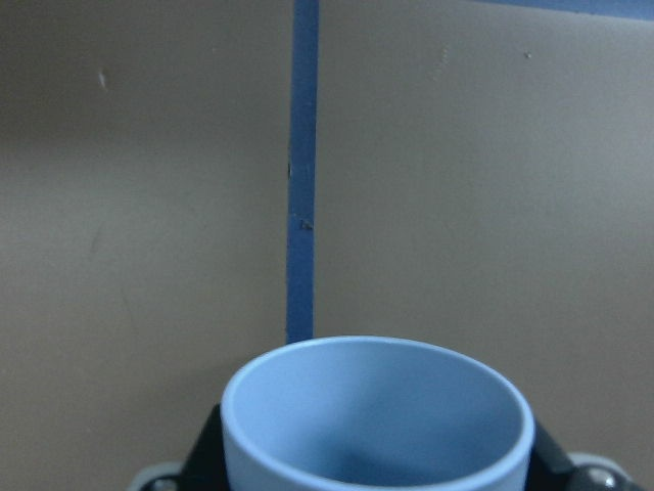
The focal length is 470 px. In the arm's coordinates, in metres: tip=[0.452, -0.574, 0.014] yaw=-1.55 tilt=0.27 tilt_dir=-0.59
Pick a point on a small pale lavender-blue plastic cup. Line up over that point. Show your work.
Small pale lavender-blue plastic cup: pixel (345, 413)
Going straight down, the gripper lands at: (364, 418)
Offset right in the image ≈ -0.009 m
Offset up in the image ≈ 0.005 m
Image right, in the arm's axes = (cos(yaw), sin(yaw)) = (cos(-1.55), sin(-1.55)) = (0.021, -1.000)
Image up, in the arm's axes = (-sin(yaw), cos(yaw)) = (1.000, 0.021)
Move = offset right · image right + offset up · image up = -0.009 · (0.021, -1.000) + 0.005 · (1.000, 0.021) = (0.005, 0.009) m
New position = tip + move = (0.452, -0.574) + (0.005, 0.009) = (0.457, -0.565) m
Length of the move = √(0.005² + 0.009²) = 0.010 m
Already lined up (within 0.02 m)? 0.010 < 0.02, so yes
